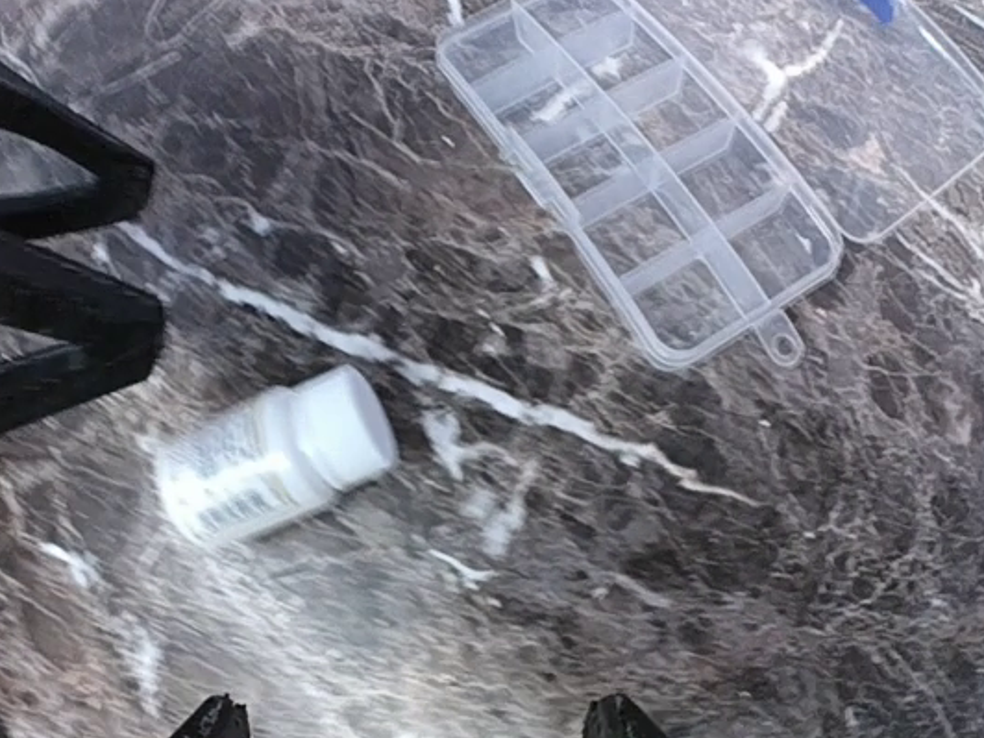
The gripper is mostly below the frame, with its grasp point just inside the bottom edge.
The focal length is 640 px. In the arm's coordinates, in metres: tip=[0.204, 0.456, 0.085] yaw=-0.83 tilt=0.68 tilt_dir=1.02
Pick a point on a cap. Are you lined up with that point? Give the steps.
Cap: pixel (343, 426)
Going straight down, the gripper lands at: (476, 654)
Offset right in the image: about -0.027 m
Offset up in the image: about 0.058 m
Image right, in the arm's axes = (cos(yaw), sin(yaw)) = (cos(-0.83), sin(-0.83)) = (0.675, -0.738)
Image up, in the arm's axes = (-sin(yaw), cos(yaw)) = (0.738, 0.675)
Move = offset right * image right + offset up * image up = -0.027 * (0.675, -0.738) + 0.058 * (0.738, 0.675) = (0.025, 0.059) m
Goal = tip + move = (0.204, 0.456) + (0.025, 0.059) = (0.229, 0.515) m
Distance to move = sqrt(0.025^2 + 0.059^2) = 0.064 m
Lined up (within 0.02 m)? 0.064 >= 0.02, so no
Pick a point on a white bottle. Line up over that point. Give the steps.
White bottle: pixel (276, 457)
Going straight down, the gripper lands at: (476, 654)
Offset right in the image: about -0.043 m
Offset up in the image: about 0.050 m
Image right, in the arm's axes = (cos(yaw), sin(yaw)) = (cos(-0.83), sin(-0.83)) = (0.675, -0.738)
Image up, in the arm's axes = (-sin(yaw), cos(yaw)) = (0.738, 0.675)
Move = offset right * image right + offset up * image up = -0.043 * (0.675, -0.738) + 0.050 * (0.738, 0.675) = (0.008, 0.065) m
Goal = tip + move = (0.204, 0.456) + (0.008, 0.065) = (0.212, 0.521) m
Distance to move = sqrt(0.008^2 + 0.065^2) = 0.065 m
Lined up before moving (within 0.02 m)? 0.065 >= 0.02, so no
